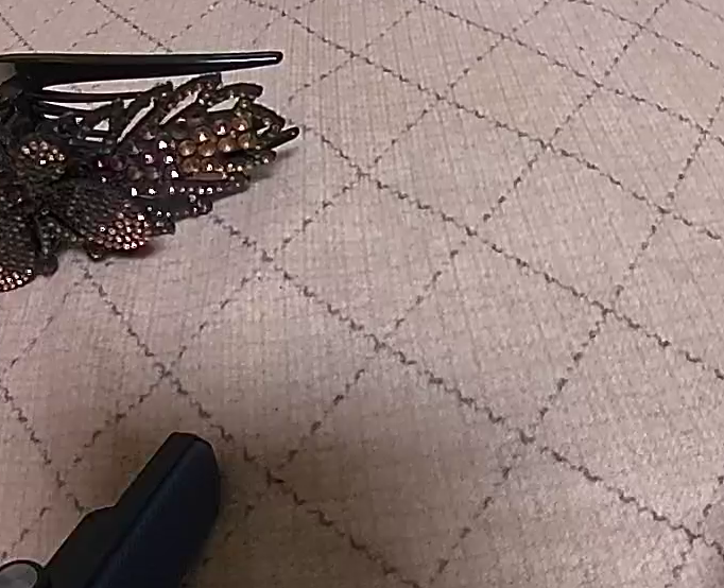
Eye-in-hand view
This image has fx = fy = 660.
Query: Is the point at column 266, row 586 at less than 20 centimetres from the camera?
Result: Yes
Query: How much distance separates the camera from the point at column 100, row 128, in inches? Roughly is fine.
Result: 5
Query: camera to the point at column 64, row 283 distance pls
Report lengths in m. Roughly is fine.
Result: 0.15
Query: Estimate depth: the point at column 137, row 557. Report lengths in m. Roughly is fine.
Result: 0.08
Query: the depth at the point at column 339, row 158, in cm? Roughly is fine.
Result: 16
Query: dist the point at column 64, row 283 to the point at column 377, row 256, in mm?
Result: 78
